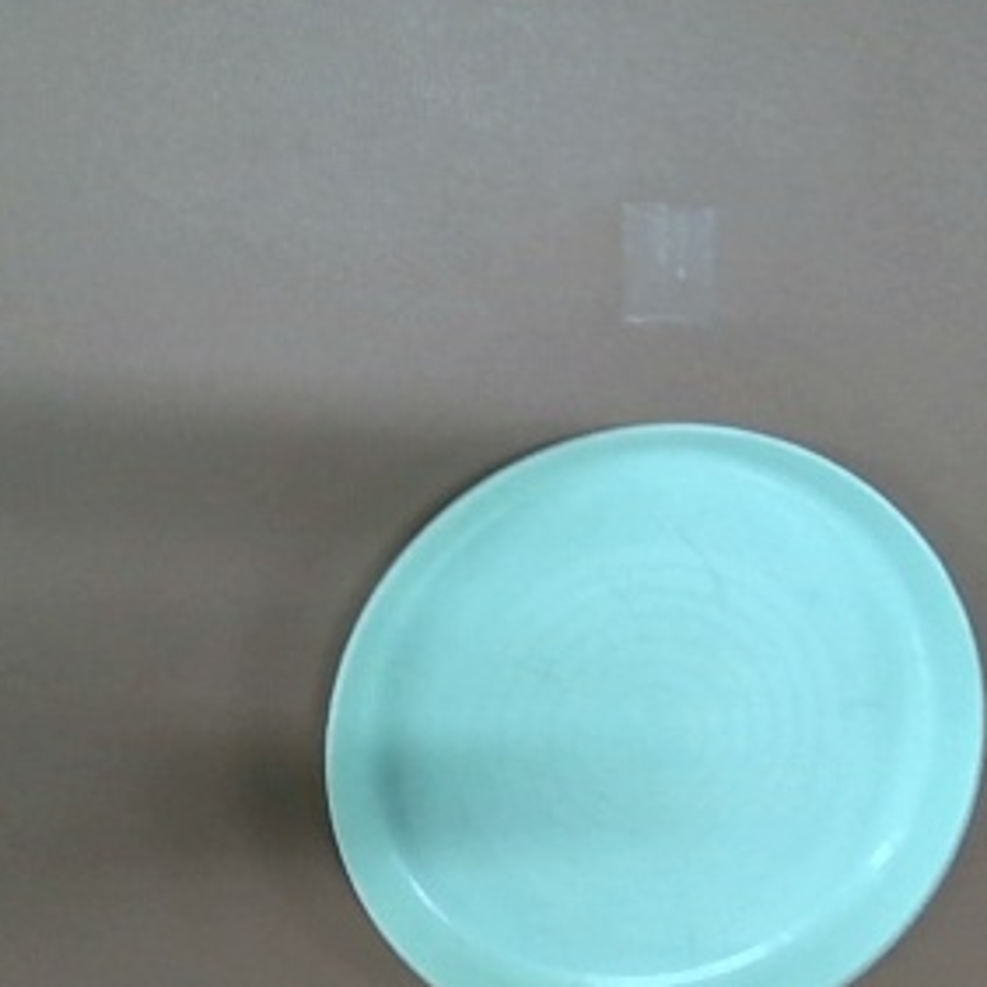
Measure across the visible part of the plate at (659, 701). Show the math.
True size ≈ 18.6 cm
Opposite edges: (327, 738), (981, 738)
Size in pixels = 981 − 327 = 654 px
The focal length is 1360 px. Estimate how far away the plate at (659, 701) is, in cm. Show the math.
Distance from the camera = focal length × true size ÷ size in pixels = 1360 × 18.6 ÷ 654 = 38.7 cm
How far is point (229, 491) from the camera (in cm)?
35.6
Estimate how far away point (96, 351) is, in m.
0.342
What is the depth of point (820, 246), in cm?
35.7
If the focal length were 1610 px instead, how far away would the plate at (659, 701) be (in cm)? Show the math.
Distance from the camera = focal length × true size ÷ size in pixels = 1610 × 18.6 ÷ 654 = 45.8 cm
